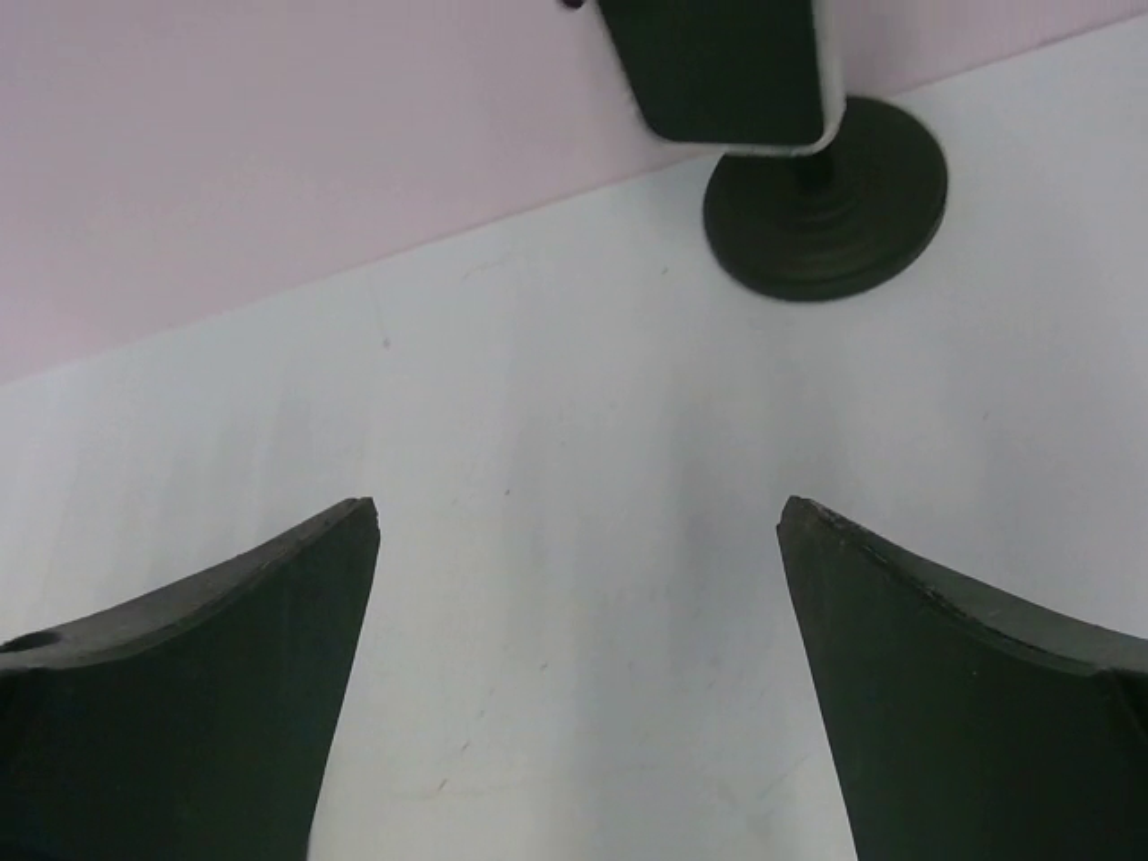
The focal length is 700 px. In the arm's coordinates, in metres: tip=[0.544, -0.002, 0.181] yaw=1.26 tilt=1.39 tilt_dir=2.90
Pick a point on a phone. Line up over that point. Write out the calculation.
Phone: at (739, 76)
Going straight down, the gripper lands at: (733, 651)
Error right in the picture ≈ 0.046 m
Error up in the picture ≈ 0.158 m
Picture right, in the arm's axes = (cos(yaw), sin(yaw)) = (cos(1.26), sin(1.26)) = (0.306, 0.952)
Picture up, in the arm's axes = (-sin(yaw), cos(yaw)) = (-0.952, 0.306)
Move = error right × picture right + error up × picture up = 0.046 × (0.306, 0.952) + 0.158 × (-0.952, 0.306) = (-0.136, 0.092) m
Target = tip + move = (0.544, -0.002) + (-0.136, 0.092) = (0.408, 0.090) m
Length of the move = √((-0.136)² + 0.092²) = 0.164 m
Lined up already (within 0.02 m)? 0.164 ≥ 0.02, so no
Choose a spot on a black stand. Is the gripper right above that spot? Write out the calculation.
Black stand: at (815, 228)
Going straight down, the gripper lands at: (733, 651)
Error right in the picture ≈ 0.062 m
Error up in the picture ≈ 0.186 m
Picture right, in the arm's axes = (cos(yaw), sin(yaw)) = (cos(1.26), sin(1.26)) = (0.306, 0.952)
Picture up, in the arm's axes = (-sin(yaw), cos(yaw)) = (-0.952, 0.306)
Move = error right × picture right + error up × picture up = 0.062 × (0.306, 0.952) + 0.186 × (-0.952, 0.306) = (-0.158, 0.116) m
Target = tip + move = (0.544, -0.002) + (-0.158, 0.116) = (0.386, 0.114) m
Length of the move = √((-0.158)² + 0.116²) = 0.196 m
Lined up (within 0.02 m)? 0.196 ≥ 0.02, so no
